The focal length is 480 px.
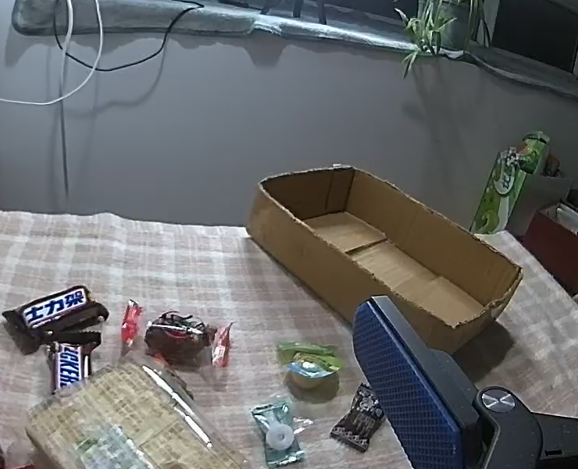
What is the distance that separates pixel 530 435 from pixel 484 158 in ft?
3.657

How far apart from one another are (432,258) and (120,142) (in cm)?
58.9

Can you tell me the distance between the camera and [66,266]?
0.395 m

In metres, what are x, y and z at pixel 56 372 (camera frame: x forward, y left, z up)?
(0.280, 0.146, -0.095)

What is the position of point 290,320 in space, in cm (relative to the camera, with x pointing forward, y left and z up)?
(41.9, -0.3, -7.5)

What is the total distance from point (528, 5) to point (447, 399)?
218.5cm

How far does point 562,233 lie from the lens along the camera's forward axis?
0.909 m

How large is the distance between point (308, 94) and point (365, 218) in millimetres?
378

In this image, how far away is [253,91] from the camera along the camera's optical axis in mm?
848

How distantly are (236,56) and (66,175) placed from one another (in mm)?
392

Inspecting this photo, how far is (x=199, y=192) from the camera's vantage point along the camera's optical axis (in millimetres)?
921

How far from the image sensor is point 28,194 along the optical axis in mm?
829

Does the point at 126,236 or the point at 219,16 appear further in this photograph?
the point at 219,16

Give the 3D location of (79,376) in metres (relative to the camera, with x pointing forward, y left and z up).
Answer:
(0.282, 0.130, -0.096)

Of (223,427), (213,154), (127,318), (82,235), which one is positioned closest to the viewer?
(223,427)

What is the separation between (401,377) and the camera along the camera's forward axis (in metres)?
0.096

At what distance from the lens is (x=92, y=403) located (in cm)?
23.9

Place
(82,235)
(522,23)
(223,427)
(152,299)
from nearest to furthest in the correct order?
(223,427) → (152,299) → (82,235) → (522,23)

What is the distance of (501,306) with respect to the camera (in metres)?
0.422

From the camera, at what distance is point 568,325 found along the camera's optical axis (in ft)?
1.631

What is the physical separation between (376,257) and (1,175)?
0.705 metres

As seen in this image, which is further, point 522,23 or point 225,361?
point 522,23

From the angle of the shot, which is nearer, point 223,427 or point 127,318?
point 223,427
